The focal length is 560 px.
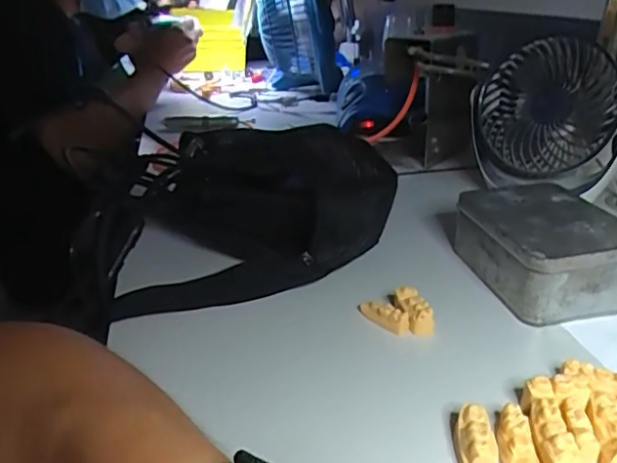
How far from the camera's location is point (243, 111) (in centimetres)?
84.8

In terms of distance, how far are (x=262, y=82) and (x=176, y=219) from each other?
24.49 inches

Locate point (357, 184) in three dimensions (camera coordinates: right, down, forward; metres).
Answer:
(0.040, -0.038, 0.452)

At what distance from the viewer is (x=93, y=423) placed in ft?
0.628

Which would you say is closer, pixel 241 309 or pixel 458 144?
pixel 241 309

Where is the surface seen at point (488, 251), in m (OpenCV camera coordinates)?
(0.131, 0.015, 0.399)

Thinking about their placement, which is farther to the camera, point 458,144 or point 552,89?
point 458,144

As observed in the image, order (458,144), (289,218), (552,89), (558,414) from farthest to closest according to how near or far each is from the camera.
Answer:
(458,144)
(552,89)
(289,218)
(558,414)

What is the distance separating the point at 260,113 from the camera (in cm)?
88.2

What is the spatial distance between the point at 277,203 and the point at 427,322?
0.535ft

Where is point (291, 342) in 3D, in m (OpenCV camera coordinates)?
(-0.013, 0.088, 0.446)

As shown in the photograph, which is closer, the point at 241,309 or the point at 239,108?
the point at 241,309

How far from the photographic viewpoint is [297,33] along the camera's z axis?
0.964m

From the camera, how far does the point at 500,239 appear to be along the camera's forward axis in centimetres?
37.6

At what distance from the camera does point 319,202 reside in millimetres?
444

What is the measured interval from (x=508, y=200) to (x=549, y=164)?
0.456ft

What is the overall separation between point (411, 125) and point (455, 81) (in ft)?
0.228

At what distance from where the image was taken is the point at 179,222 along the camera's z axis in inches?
18.52

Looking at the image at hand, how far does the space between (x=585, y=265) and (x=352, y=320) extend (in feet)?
0.604

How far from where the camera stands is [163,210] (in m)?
0.481

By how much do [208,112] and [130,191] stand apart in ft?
1.072

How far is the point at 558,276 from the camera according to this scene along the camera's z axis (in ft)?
1.127

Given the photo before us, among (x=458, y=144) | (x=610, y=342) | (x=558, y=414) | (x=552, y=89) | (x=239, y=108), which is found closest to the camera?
(x=558, y=414)
